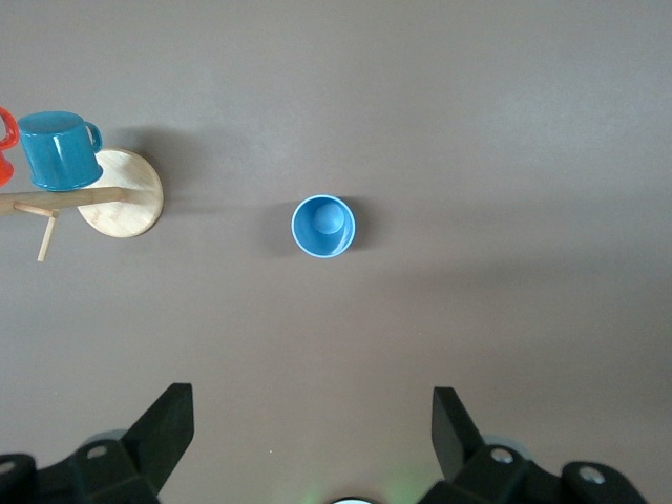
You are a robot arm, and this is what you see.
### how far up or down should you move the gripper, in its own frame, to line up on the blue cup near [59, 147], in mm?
up by 156 mm

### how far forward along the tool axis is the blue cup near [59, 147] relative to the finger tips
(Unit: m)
about 0.290 m

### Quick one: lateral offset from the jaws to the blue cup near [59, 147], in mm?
left by 296 mm

